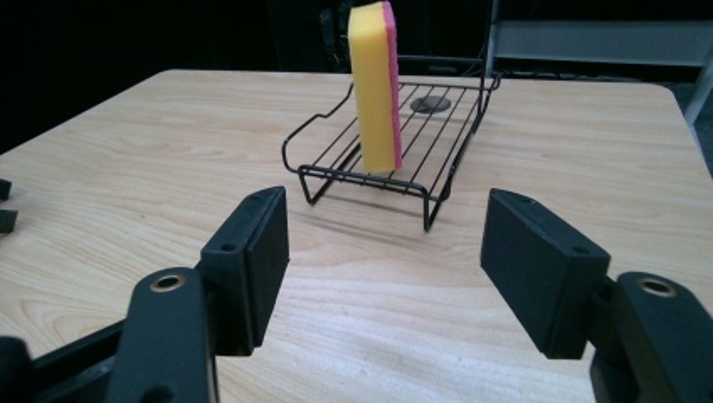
Q1. please estimate depth for the point at (84, 281)
Report lengths in centimetres.
A1. The distance from the camera to the point at (84, 281) is 29 cm.

Q2. Say which is nearer to the lens: the point at (170, 120) or the point at (441, 115).
A2. The point at (170, 120) and the point at (441, 115) differ in depth, and the closer of them is the point at (441, 115).

Q3. distance from camera to the point at (550, 219) in centimetres?
A3. The camera is separated from the point at (550, 219) by 8 cm.

Q4. So how far away from us is the point at (170, 261) in this picture in centimetres?
A4. Looking through the camera, the point at (170, 261) is about 30 cm away.

